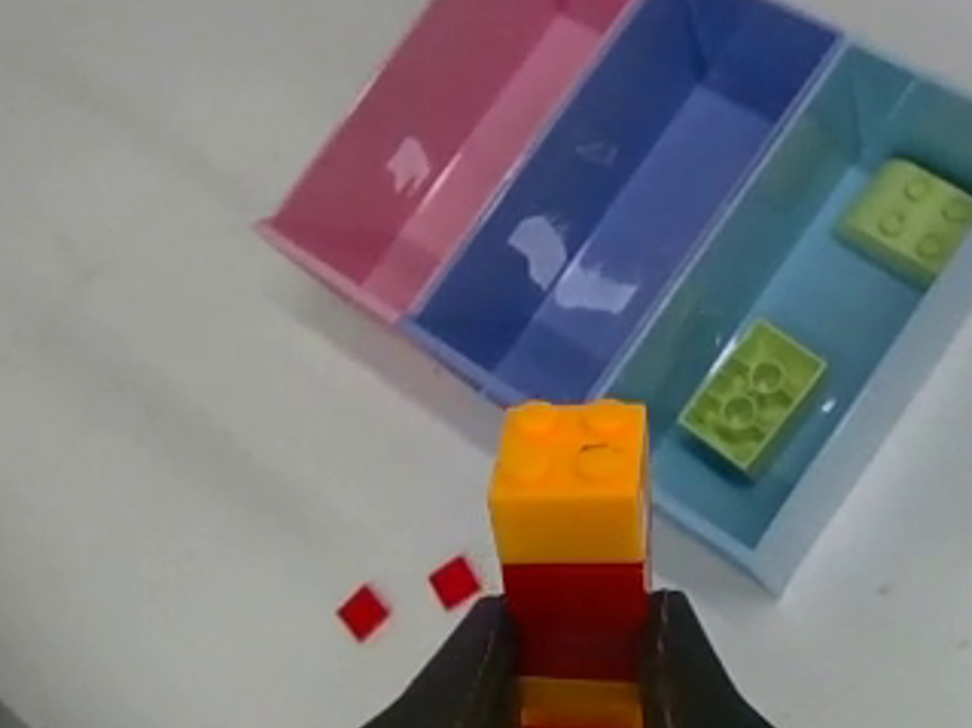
Before I go further, how long is the yellow-green lego near [741, 412]? -> 0.049 m
what depth is the yellow-green lego near [741, 412] at -> 0.434 m
So how far away from us is the square yellow-green brick near [912, 217] in this picture? -> 0.430 m
I'd like to know the width of the yellow-green lego near [741, 412]. -> 0.033 m
